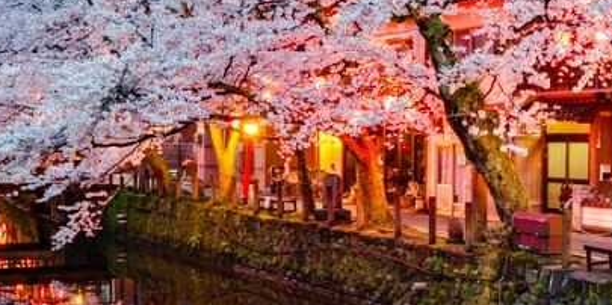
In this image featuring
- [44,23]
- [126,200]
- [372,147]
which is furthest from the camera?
[126,200]

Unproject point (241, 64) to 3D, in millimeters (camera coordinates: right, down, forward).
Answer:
(-1321, -1806, 21164)

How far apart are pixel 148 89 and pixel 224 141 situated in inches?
503

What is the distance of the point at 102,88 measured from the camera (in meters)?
19.9

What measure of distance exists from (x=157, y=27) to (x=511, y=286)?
8.79 meters

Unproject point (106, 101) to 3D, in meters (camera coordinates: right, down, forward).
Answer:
(-3.80, -0.97, 19.99)

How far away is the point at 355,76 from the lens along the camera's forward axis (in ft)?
70.6

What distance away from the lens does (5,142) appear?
71.2 ft

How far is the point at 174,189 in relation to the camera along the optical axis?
116 ft

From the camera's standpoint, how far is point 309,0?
2129 cm

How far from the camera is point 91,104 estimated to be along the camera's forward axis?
1992 centimetres

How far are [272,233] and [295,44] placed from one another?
6.69 m

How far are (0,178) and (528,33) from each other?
1601cm

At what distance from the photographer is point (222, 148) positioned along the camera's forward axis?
3194 cm

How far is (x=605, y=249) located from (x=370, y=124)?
5.60 meters

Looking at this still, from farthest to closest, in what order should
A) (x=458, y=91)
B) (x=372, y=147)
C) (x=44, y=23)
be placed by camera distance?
(x=44, y=23) → (x=372, y=147) → (x=458, y=91)

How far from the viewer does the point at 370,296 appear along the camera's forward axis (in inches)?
878

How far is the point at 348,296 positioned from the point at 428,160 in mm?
9286

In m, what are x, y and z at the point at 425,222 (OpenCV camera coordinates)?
(3.11, 1.83, 26.96)

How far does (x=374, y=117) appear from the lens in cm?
1987

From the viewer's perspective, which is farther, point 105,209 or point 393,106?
point 105,209

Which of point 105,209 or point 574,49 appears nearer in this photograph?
point 574,49
